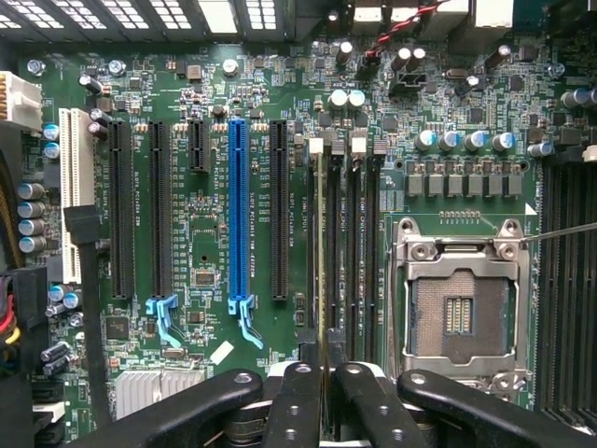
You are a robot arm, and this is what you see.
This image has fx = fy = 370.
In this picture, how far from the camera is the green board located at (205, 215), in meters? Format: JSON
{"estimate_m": 0.196}
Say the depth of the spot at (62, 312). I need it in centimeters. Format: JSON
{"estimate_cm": 19.6}
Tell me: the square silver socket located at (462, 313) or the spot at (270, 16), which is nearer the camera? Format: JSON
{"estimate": "spot at (270, 16)"}
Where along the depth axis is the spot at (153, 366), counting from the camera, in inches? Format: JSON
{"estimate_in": 7.8}
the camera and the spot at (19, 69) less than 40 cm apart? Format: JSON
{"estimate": true}
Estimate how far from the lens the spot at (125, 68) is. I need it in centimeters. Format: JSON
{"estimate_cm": 19.2}
